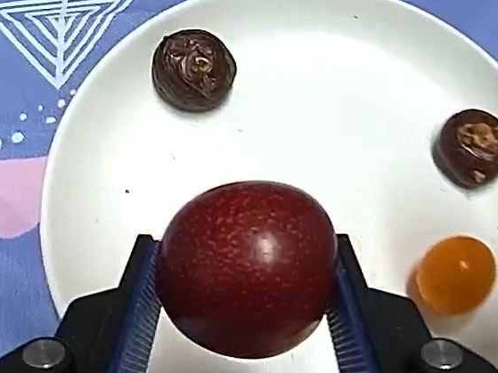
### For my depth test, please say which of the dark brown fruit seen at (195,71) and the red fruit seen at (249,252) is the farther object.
Probably the dark brown fruit.

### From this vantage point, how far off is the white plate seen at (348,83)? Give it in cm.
Around 29.8 cm.

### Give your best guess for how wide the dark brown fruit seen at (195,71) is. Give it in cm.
Somewhere near 4.2 cm.

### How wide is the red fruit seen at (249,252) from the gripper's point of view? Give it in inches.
Roughly 1.3 in.

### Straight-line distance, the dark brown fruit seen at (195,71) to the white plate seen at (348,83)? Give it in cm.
Close to 8.8 cm.

